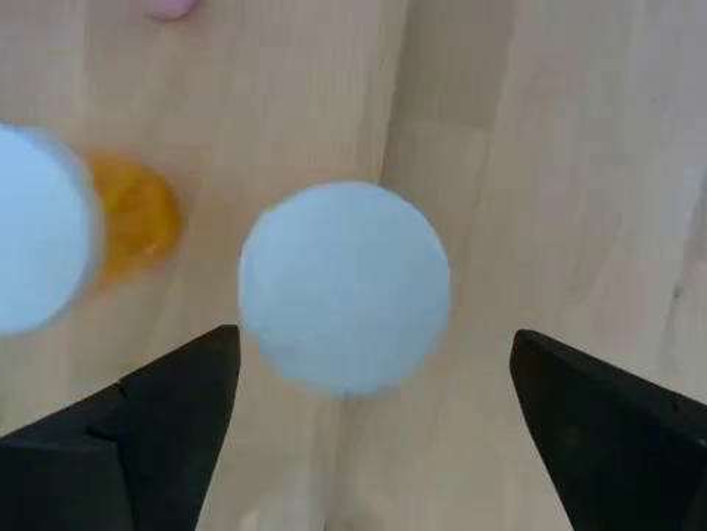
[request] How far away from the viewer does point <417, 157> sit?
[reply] It's roughly 20.5 cm from the lens.
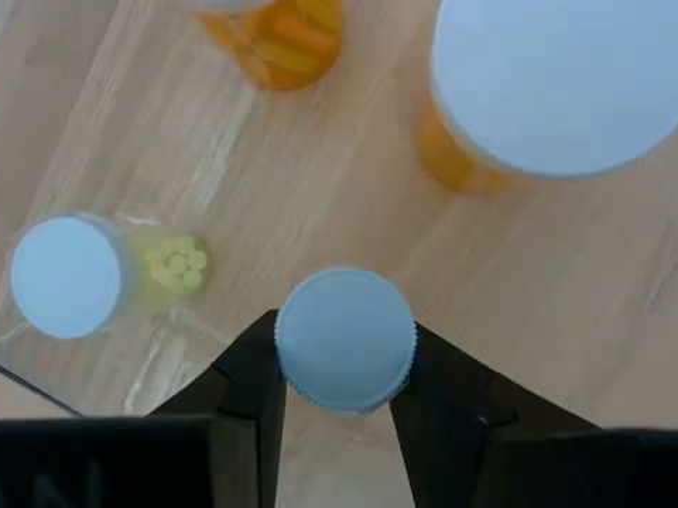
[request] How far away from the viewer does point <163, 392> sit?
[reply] It's roughly 15.6 cm from the lens.
